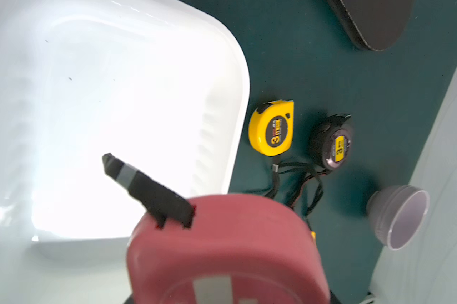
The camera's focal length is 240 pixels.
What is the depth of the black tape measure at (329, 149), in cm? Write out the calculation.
True size ≈ 6.8 cm
Edge pixels: (327, 169), (334, 115)
Size in the image = √((334 - 327)² + (169 - 115)²) = 54 px
Distance = focal length · true size / size in the image = 240 · 6.8 / 54 = 30.2 cm
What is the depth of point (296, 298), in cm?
6.4
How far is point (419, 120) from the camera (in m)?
0.452
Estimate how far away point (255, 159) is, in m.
0.296
